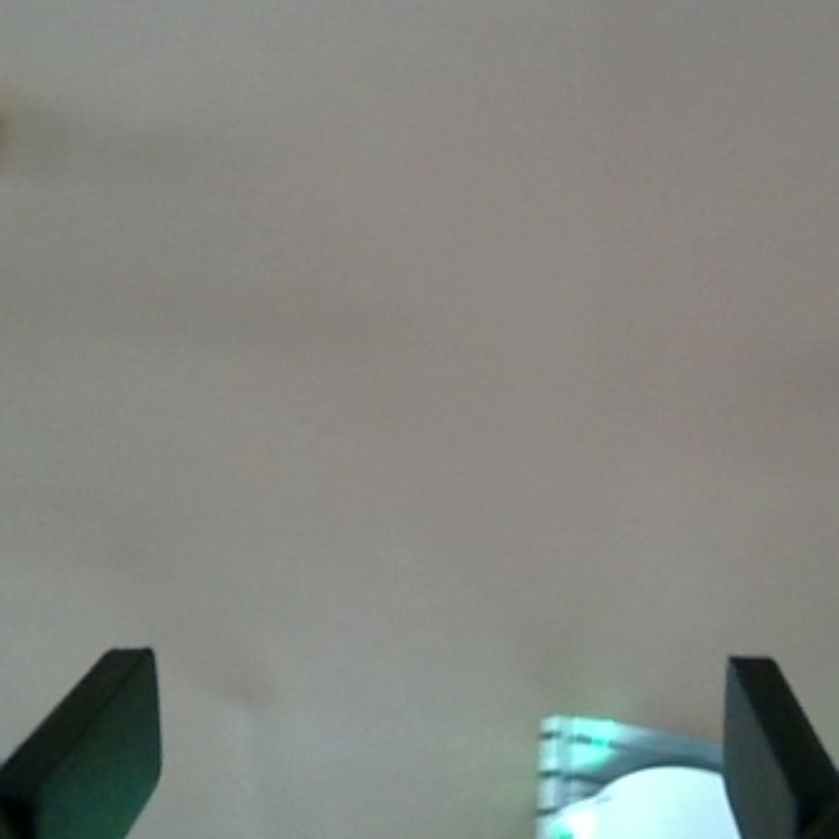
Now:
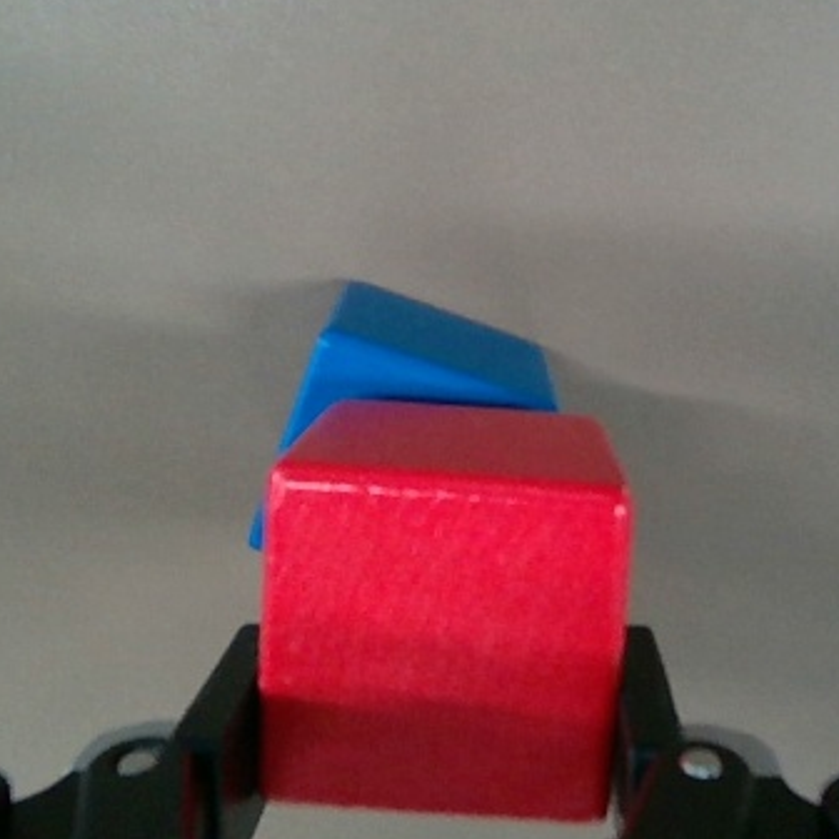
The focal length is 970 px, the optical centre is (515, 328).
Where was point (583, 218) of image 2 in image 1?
out of view
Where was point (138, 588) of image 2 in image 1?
[535, 26]
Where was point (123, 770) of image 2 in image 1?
on the gripper
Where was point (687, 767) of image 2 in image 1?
on the gripper
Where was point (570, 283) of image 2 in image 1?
out of view
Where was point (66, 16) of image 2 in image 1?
out of view
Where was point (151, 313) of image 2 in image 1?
out of view
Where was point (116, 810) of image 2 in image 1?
on the gripper
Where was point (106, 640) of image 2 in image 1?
[523, 59]
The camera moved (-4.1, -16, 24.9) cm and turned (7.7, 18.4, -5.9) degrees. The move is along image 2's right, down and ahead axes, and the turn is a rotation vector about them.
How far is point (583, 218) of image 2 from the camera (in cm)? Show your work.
Same point in image 1: out of view, so can't triangulate
Depth by eye ≈ 22.5 cm
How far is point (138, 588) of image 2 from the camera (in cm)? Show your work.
Same point in image 1: (535, 26)
Lens distortion: small
Corrected for the turn = (535, 26) rotated by (-7.7, -18.4, 5.9) degrees = (244, 143)
Disparity in y = 143 − 588 = -445 px
Pixels from centre = 143 − 328 = -185 px
Depth = (focal length × move down − pixels from centre × move ahead) / disparity = (970 × (-16) − (-185) × 24.9) / (-445) = (-15520 − (-4606.5)) / (-445) = -10913.5 / (-445) = 24.5 cm
